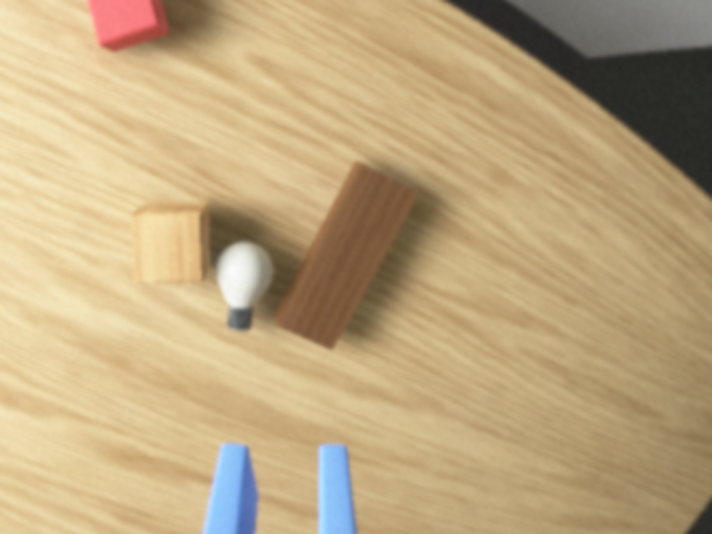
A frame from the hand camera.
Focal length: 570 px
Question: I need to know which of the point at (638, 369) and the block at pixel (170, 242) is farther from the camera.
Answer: The point at (638, 369)

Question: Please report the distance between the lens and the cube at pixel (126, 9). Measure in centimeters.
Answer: ~23.2 cm

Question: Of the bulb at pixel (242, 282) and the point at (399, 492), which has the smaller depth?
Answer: The bulb at pixel (242, 282)

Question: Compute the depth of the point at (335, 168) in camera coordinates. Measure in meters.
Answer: ~0.299 m

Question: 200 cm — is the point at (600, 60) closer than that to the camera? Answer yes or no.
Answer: Yes

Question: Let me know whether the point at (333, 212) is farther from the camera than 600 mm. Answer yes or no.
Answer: No

